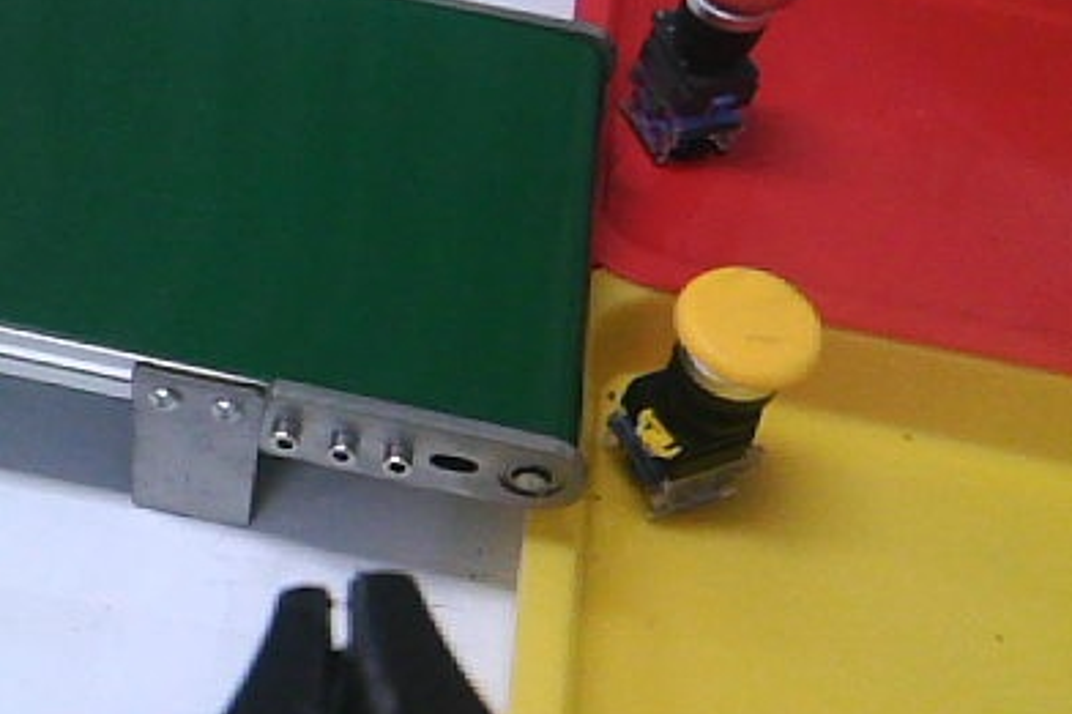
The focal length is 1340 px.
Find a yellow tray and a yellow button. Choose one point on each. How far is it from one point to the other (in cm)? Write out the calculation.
Yellow tray: pixel (884, 704), depth ≈ 36.8 cm
Yellow button: pixel (745, 324), depth ≈ 34.6 cm
Gap in the image plane ≈ 11.2 cm
Depth gap = 36.8 - 34.6 = 2.2 cm
Distance = √(gap in the image plane² + depth gap²) = √(11.2² + 2.2²) = 11.4 cm
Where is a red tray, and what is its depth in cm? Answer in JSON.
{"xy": [977, 160], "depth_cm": 50.1}
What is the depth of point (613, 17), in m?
0.491
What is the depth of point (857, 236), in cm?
47.0
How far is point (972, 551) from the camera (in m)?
0.400
